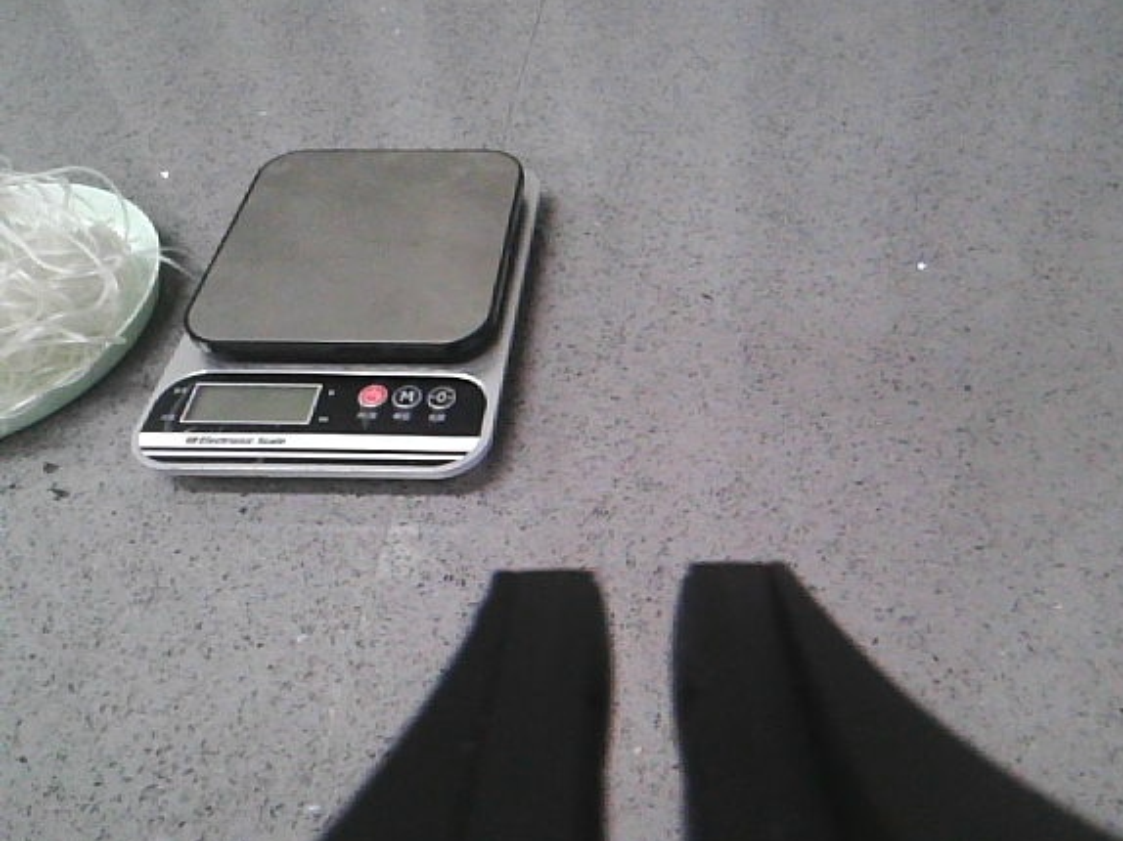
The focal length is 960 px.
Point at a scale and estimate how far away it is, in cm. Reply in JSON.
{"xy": [345, 345], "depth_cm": 40.9}
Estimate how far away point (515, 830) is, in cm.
8.2
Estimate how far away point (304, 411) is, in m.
0.401
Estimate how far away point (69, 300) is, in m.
0.422
